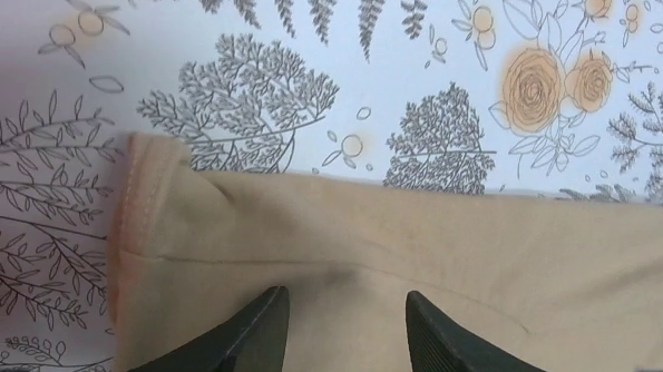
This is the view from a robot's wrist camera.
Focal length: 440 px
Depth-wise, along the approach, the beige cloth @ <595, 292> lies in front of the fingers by 0.063 m.
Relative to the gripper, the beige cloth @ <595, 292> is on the right.
